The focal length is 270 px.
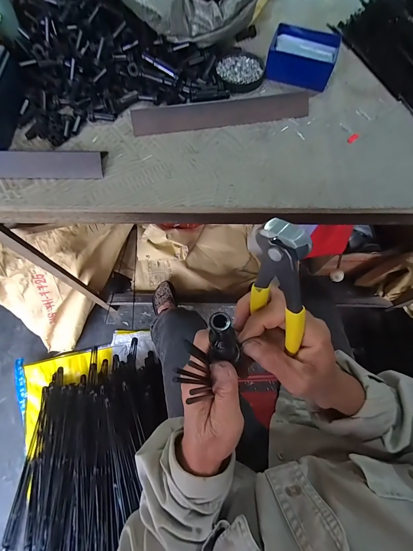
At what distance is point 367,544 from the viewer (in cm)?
17.2

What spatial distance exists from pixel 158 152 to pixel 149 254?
0.641 meters

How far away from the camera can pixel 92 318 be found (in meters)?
1.096

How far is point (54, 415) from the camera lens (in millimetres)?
972

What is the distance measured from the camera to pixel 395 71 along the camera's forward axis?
0.479 meters

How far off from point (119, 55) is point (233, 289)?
0.791 metres

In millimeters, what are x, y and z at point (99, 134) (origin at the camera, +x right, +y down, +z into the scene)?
(-171, -225, 431)

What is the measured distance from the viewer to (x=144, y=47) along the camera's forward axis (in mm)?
448

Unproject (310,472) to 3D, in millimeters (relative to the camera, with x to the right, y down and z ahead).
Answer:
(102, 195, 267)

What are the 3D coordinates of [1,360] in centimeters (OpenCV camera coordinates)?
(-83.4, 34.5, 110.2)

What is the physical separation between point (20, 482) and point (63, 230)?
926 millimetres

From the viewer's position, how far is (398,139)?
437 mm

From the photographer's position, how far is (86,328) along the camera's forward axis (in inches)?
43.11

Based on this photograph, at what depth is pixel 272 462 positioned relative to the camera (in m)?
0.361

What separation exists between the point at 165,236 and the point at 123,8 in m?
0.616

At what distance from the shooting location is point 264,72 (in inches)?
18.82

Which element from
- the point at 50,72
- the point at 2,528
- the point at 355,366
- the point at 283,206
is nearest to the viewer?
the point at 355,366

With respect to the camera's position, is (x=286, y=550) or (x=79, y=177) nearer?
(x=286, y=550)

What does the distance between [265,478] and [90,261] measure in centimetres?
76.7

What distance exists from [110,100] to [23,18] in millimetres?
234

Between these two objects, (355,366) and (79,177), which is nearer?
(355,366)

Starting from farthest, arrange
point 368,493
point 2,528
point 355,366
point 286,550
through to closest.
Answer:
1. point 2,528
2. point 355,366
3. point 368,493
4. point 286,550

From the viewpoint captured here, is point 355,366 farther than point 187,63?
No
